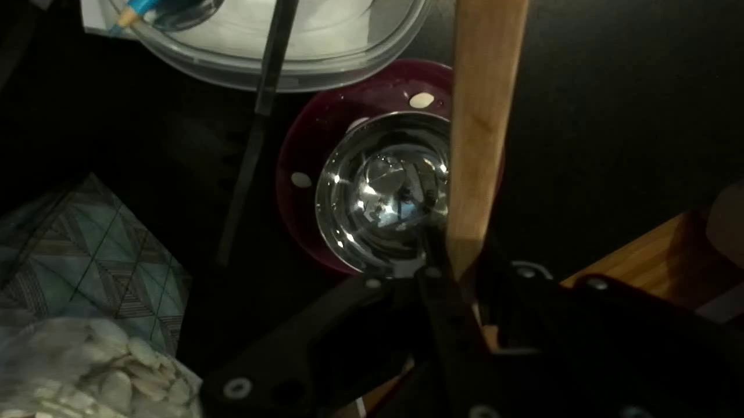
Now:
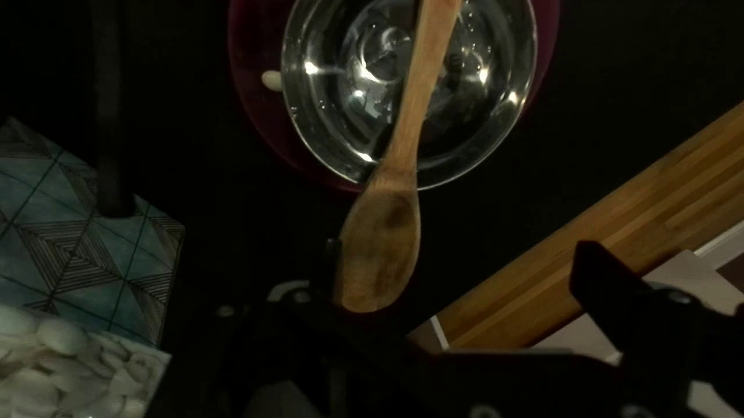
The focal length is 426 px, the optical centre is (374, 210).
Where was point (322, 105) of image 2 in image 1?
[334, 207]
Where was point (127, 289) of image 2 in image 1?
[157, 324]
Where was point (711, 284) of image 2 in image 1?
hidden
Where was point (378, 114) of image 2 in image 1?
[372, 219]
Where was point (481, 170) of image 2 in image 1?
hidden
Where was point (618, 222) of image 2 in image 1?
hidden
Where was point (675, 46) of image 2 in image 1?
[579, 200]
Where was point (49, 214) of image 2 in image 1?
[113, 255]
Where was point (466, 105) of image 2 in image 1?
[437, 223]
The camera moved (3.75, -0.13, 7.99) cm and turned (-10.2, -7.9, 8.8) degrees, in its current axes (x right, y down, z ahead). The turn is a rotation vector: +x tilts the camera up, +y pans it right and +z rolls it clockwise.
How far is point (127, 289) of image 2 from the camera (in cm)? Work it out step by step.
Same point in image 1: (157, 324)
Lens distortion: small
With the camera's turn undone = (157, 324) rotated by (10.2, 7.9, -8.8) degrees = (245, 266)
Shift in x = 245 − 127 = 118 px
Pixels from centre = 245 − 374 = -129 px
Depth = (focal length × move right − pixels from centre × move ahead) ÷ shift = (426 × 3.75 − (-129) × 7.99) ÷ 118 = (1597.5 − (-1030.71)) ÷ 118 = 2628.21 ÷ 118 = 22.3 cm
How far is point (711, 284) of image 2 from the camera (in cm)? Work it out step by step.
Same point in image 1: hidden, so can't triangulate
Estimated depth ≈ 162.9 cm
